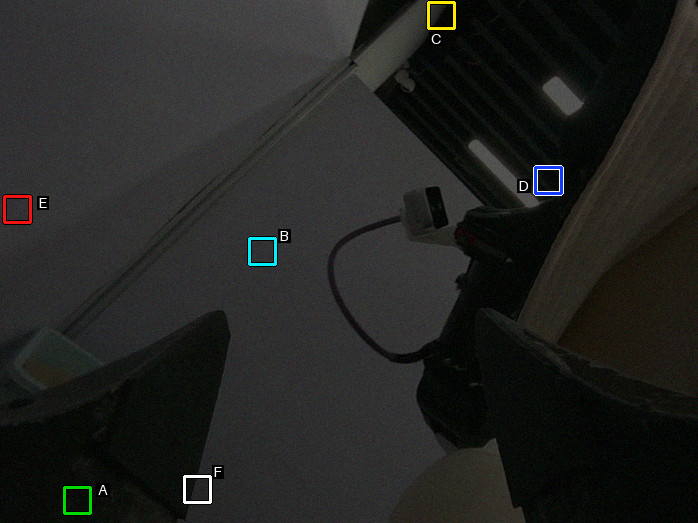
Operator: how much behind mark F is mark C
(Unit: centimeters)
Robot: Mark C is farther by 120.1 cm.
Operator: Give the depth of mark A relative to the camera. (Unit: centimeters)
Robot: Roughly 6.9 cm from the viewpoint.
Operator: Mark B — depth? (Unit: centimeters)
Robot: The depth is 87.4 cm.
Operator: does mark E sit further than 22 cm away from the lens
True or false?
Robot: true
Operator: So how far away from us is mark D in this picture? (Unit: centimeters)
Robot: About 242.7 cm.
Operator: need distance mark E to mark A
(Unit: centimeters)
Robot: About 41.9 cm apart.
